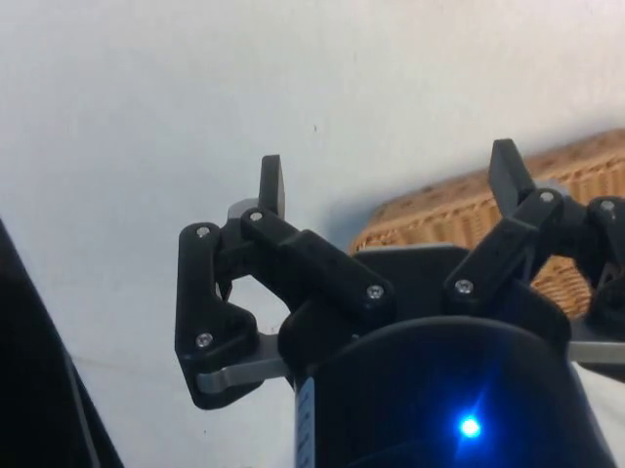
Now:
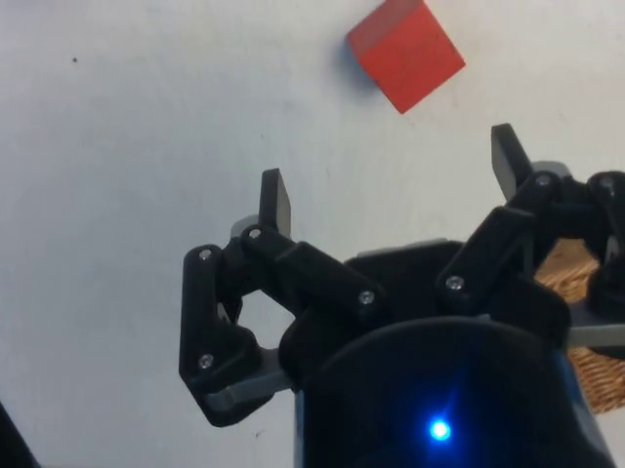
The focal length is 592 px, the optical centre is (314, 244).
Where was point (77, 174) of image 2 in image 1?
[113, 46]
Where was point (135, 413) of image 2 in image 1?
[159, 299]
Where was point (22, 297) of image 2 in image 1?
[57, 173]
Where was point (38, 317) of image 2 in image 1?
[71, 194]
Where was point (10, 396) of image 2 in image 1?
[41, 274]
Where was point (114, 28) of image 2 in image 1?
out of view
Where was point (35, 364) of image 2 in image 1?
[67, 243]
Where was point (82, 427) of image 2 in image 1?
[108, 310]
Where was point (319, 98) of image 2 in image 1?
out of view
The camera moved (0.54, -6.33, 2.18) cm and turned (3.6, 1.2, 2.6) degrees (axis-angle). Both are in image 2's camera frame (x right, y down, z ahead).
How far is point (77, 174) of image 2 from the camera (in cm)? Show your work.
Match in image 1: (113, 46)
Lens distortion: small
Without the rotation = (113, 46) rotated by (-3.6, -1.2, -2.6) degrees = (95, 95)
Shift in y = 95 - 174 = -79 px
Pixels from centre = 95 - 244 = -149 px
Depth = (focal length × move down - pixels from centre × move ahead) / shift = (592 × (-6.33) - (-149) × 2.18) / (-79) = (-3747.36 - (-324.82)) / (-79) = -3422.54 / (-79) = 43.3 cm
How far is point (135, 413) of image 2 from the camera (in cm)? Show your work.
Match in image 1: (159, 299)
Lens distortion: small
Without the rotation = (159, 299) rotated by (-3.6, -1.2, -2.6) degrees = (148, 345)
Shift in y = 345 - 413 = -68 px
Pixels from centre = 345 - 244 = 101 px
Depth = (focal length × move down - pixels from centre × move ahead) / shift = (592 × (-6.33) - 101 × 2.18) / (-68) = (-3747.36 - 220.18) / (-68) = -3967.54 / (-68) = 58.3 cm
